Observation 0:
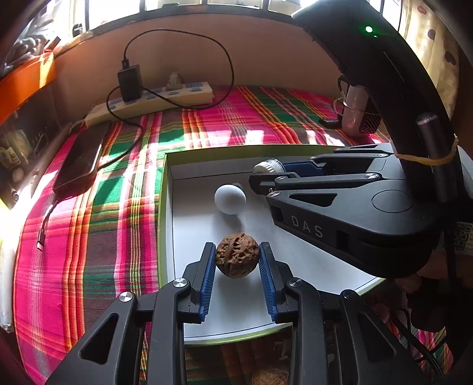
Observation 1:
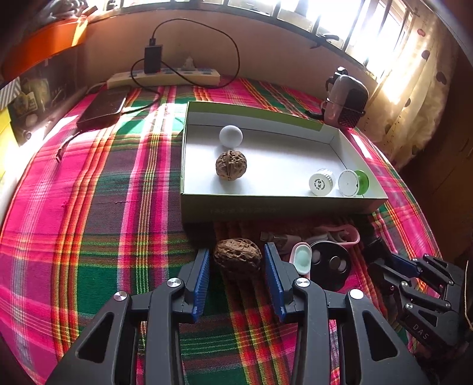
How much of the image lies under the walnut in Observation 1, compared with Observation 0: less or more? more
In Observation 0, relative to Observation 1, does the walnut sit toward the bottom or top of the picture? bottom
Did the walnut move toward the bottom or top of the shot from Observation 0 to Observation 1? top
